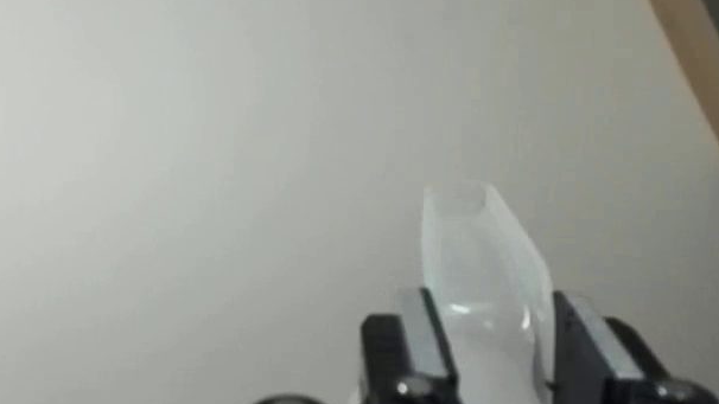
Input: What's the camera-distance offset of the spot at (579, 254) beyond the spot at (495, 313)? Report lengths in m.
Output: 0.935 m
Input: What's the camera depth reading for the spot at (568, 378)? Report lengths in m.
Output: 0.148 m
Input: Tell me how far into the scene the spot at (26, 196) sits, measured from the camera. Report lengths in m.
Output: 1.249 m
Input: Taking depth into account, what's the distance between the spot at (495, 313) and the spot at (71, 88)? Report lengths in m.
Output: 1.120 m
